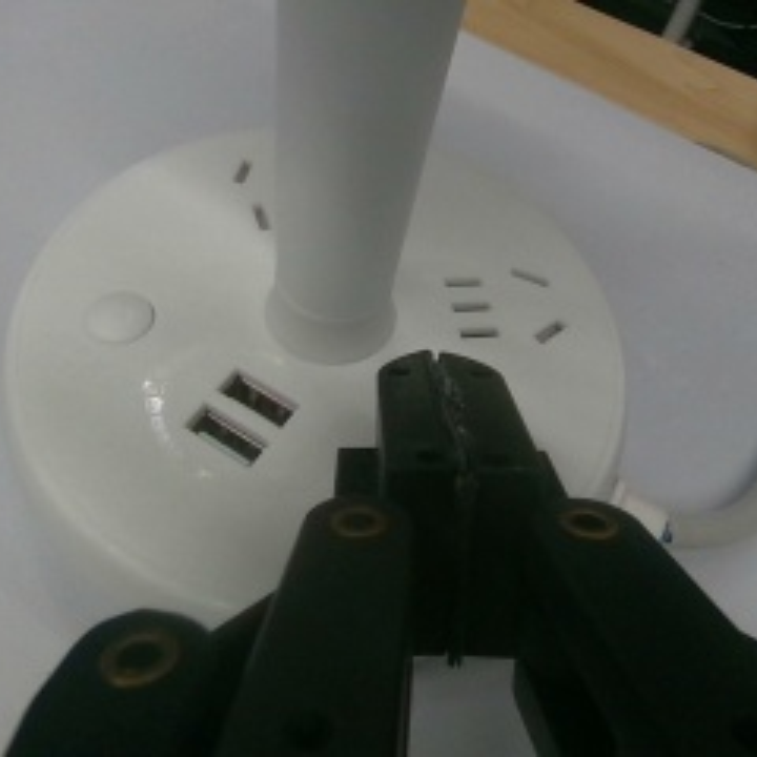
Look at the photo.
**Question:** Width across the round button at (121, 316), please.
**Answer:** 1.2 centimetres.

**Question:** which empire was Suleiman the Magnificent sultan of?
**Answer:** The Ottoman Empire

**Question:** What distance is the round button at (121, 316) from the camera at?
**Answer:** 12.4 centimetres.

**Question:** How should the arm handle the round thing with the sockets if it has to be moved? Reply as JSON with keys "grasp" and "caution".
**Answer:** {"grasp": "close the jaws around the upright post if it fits between them, and move slowly", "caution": "keep the jaws out of the outlet slots and USB ports, and don't pull on the cord"}

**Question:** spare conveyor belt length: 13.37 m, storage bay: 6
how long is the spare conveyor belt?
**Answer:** The spare conveyor belt is 13.37 m long.

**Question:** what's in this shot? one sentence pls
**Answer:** A black two-jaw gripper is in front of a round white base with power outlets, two USB ports, a button and an upright post, sitting on a pale surface.

